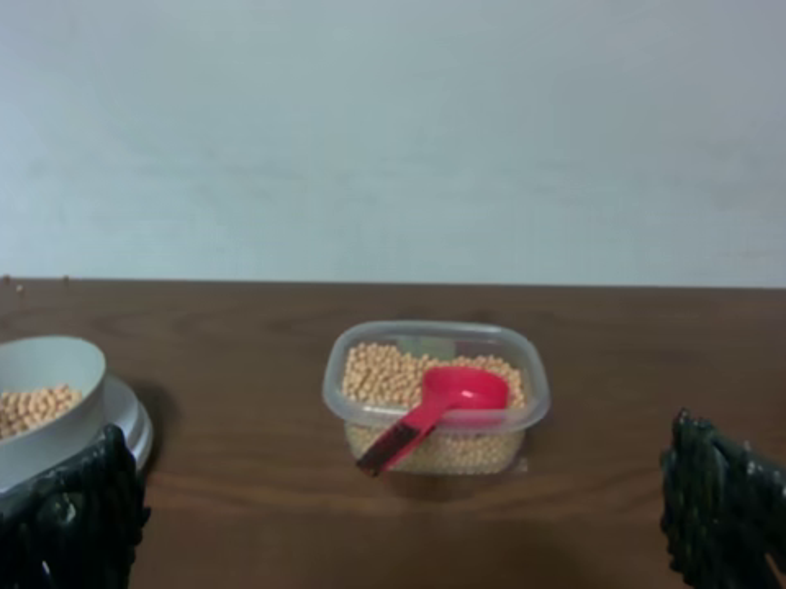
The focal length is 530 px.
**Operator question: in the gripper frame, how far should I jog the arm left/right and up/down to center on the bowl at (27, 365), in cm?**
It's 27.4 centimeters left and 14.2 centimeters down in the gripper's frame.

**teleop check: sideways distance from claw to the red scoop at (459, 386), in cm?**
Best guess: 4.8 centimeters right.

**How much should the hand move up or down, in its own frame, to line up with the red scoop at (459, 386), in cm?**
The gripper should go 15.4 centimeters down.

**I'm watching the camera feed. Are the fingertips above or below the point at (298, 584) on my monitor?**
The fingertips appear above the point at (298, 584) in the frame.

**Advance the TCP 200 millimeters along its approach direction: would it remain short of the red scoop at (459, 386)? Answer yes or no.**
Yes

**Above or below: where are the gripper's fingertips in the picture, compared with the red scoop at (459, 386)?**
In the picture, the gripper's fingertips are below the red scoop at (459, 386).

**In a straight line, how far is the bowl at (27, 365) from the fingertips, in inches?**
It measures 15.9 inches.

